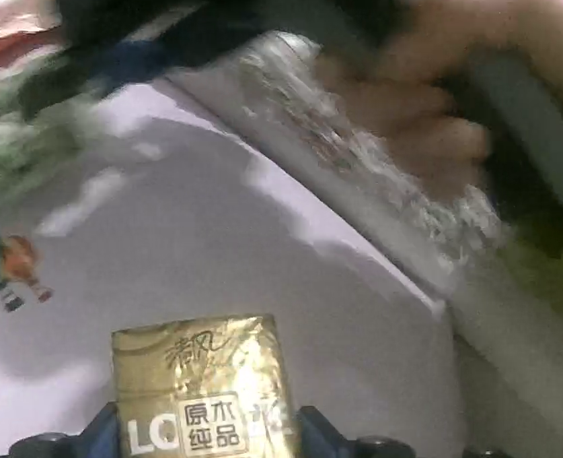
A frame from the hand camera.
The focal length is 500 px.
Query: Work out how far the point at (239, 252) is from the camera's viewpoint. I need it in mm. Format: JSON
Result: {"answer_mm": 243}
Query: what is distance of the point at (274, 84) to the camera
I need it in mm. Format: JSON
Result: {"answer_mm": 268}
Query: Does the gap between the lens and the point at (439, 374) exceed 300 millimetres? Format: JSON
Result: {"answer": false}
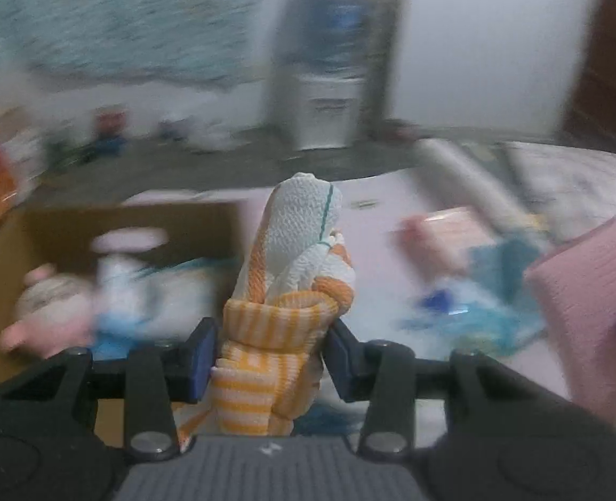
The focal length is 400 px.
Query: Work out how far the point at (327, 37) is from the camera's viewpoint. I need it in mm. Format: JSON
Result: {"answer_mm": 1483}
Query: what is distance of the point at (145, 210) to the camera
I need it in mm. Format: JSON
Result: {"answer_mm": 413}
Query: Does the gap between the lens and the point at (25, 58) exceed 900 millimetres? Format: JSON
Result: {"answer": true}
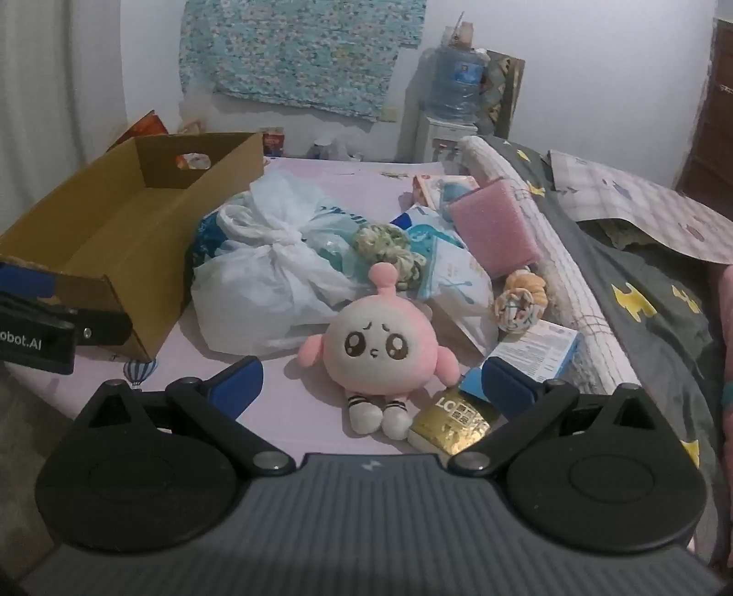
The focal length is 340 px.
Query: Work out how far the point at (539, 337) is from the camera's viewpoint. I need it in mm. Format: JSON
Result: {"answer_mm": 331}
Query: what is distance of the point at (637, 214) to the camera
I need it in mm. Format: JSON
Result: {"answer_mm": 487}
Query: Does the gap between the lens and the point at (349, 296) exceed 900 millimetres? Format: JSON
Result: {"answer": false}
